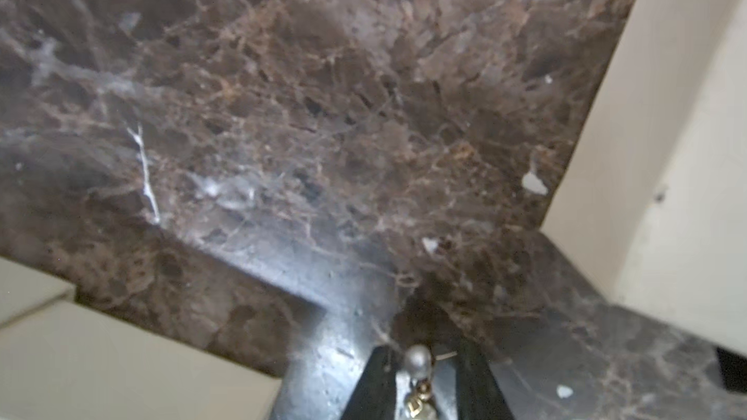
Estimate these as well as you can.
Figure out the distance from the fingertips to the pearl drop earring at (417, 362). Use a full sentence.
The distance from the fingertips to the pearl drop earring at (417, 362) is 0.3 centimetres.

